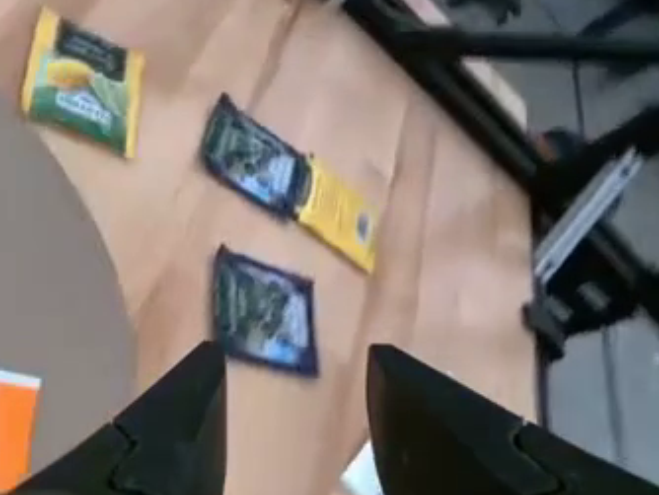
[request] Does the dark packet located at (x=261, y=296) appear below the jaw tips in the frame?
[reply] No.
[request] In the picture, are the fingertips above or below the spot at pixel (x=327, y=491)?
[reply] In the picture, the fingertips are above the spot at pixel (x=327, y=491).
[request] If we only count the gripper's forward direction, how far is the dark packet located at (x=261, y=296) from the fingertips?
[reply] 24.6 centimetres in the pointing direction.
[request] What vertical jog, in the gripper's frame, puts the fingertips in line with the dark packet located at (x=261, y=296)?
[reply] Move 8.8 centimetres down.
